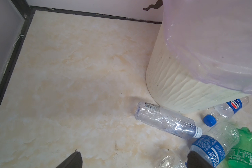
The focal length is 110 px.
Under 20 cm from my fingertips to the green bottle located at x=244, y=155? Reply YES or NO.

NO

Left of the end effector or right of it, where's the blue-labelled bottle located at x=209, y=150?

Right

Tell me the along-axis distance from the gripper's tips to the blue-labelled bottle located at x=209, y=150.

Roughly 12.0 cm

